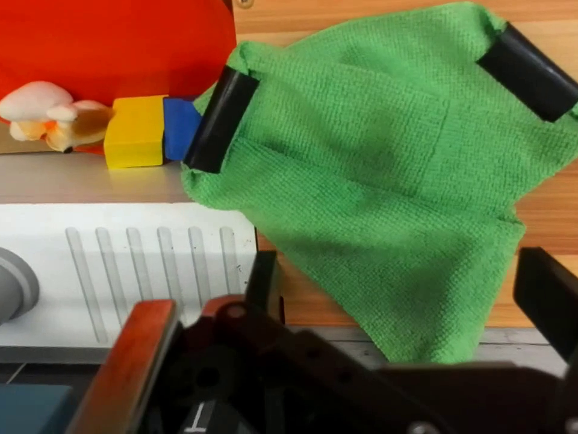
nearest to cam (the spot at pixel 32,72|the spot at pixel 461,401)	The spot at pixel 461,401
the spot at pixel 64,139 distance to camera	12 inches
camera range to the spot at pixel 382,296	9 inches
